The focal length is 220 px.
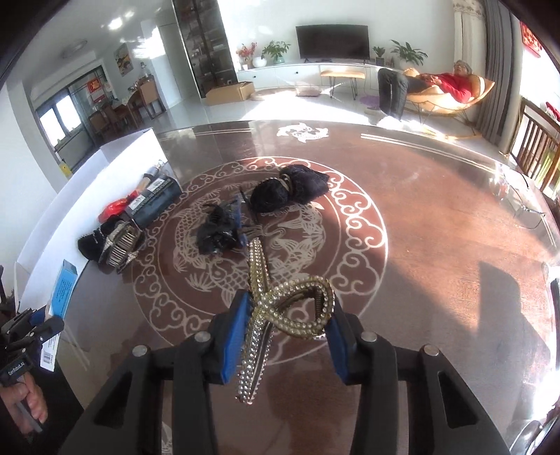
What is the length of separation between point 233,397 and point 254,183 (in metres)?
0.29

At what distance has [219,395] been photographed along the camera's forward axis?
15.5 cm

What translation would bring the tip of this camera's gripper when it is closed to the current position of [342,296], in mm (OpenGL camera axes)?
(57, -18, -71)

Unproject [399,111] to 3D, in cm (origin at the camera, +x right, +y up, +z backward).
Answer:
(90.7, 101.1, -128.6)

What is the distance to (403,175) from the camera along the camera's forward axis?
0.29 meters

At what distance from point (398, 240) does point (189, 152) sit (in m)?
0.48

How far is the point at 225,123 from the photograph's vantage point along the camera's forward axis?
535 mm

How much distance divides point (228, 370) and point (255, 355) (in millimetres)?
32

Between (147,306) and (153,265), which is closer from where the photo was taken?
(147,306)

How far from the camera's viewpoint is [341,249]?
23.2 centimetres

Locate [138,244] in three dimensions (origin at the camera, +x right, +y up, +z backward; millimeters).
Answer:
(-206, -6, -255)

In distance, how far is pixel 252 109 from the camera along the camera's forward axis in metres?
2.04

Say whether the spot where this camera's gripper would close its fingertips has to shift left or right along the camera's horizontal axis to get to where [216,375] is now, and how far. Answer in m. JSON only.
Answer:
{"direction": "left", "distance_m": 0.024}

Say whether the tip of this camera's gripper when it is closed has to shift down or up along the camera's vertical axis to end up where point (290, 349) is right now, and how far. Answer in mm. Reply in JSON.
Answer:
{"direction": "down", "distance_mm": 61}

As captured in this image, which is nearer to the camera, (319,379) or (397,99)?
(319,379)

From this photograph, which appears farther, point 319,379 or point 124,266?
point 124,266

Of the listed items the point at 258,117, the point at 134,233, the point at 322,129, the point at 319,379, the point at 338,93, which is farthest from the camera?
the point at 338,93

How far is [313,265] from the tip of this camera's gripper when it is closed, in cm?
10.2

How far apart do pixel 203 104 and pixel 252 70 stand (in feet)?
3.20

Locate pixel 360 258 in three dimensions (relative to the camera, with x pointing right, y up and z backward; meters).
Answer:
(0.083, -0.019, -0.222)

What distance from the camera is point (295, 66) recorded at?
2019 mm

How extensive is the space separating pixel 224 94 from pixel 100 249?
2885 mm

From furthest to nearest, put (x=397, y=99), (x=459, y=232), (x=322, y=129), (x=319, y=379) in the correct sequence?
(x=397, y=99), (x=322, y=129), (x=459, y=232), (x=319, y=379)

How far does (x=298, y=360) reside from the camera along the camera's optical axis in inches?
6.67

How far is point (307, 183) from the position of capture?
25.6cm

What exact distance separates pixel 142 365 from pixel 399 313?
0.20 m

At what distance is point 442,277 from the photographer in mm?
188
